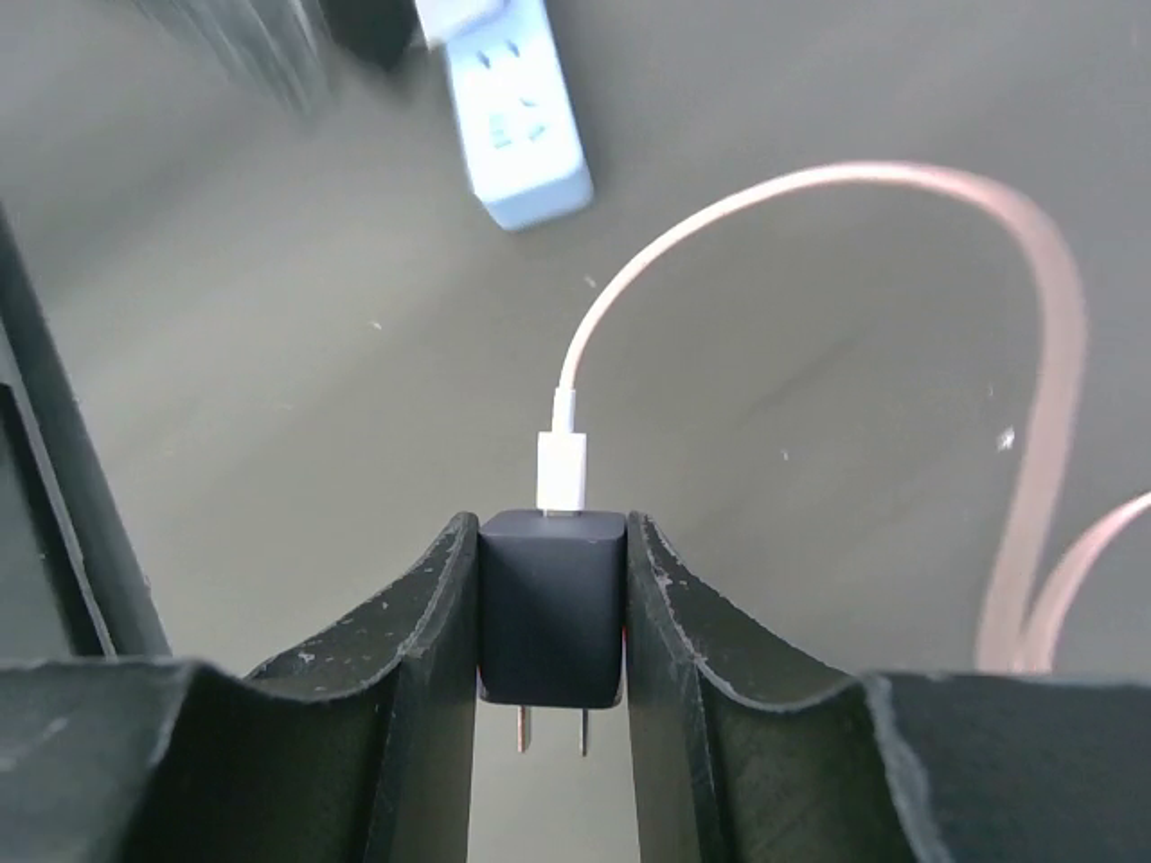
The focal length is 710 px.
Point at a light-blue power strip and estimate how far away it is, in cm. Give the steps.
Position in the image: (529, 175)
Endpoints: (459, 129), (569, 100)
Apparent size = sqrt((569 - 459)^2 + (129 - 100)^2) = 114 px
Actual size: about 4.5 cm
Distance = focal length * actual size / apparent size = 710 * 4.5 / 114 = 28.0 cm
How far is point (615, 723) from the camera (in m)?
0.23
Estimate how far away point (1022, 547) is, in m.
0.22
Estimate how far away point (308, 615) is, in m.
0.27
